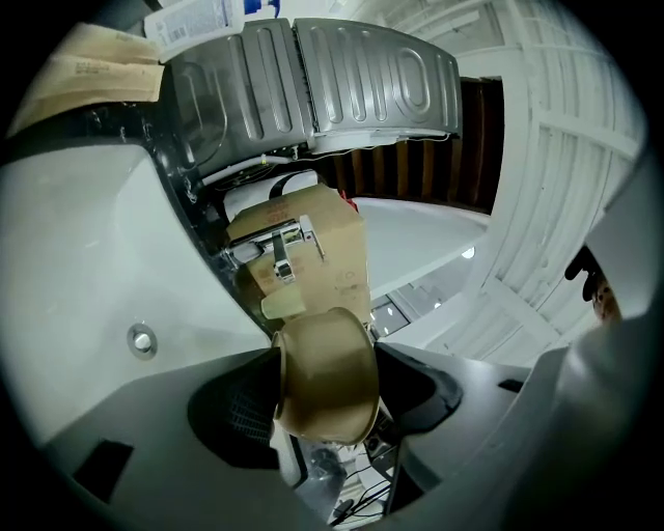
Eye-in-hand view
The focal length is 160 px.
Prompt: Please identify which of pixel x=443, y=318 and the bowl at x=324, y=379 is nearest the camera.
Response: The closer one is the bowl at x=324, y=379.

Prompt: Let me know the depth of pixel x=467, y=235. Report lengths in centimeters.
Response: Approximately 116 centimeters.

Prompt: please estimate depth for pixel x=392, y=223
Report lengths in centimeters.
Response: The depth is 154 centimeters.

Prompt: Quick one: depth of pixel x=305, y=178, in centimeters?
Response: I'd say 116 centimeters.

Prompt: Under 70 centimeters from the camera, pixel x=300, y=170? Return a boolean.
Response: false

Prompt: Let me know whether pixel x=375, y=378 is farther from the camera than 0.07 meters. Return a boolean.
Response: true

